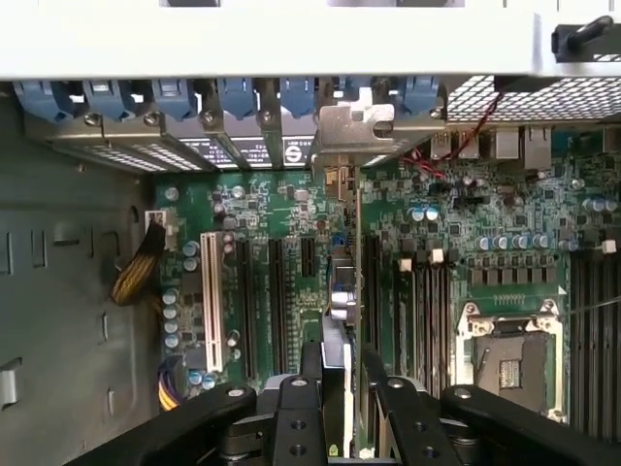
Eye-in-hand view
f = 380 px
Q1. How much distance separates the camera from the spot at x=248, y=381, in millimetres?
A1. around 247 millimetres

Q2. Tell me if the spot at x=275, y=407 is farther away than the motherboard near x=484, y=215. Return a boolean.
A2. false

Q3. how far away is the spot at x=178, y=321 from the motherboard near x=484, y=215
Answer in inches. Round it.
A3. around 8 inches

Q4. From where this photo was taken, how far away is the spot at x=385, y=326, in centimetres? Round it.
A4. around 25 centimetres

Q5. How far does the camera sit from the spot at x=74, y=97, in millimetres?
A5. around 127 millimetres

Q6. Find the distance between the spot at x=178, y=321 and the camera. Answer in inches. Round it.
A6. around 10 inches

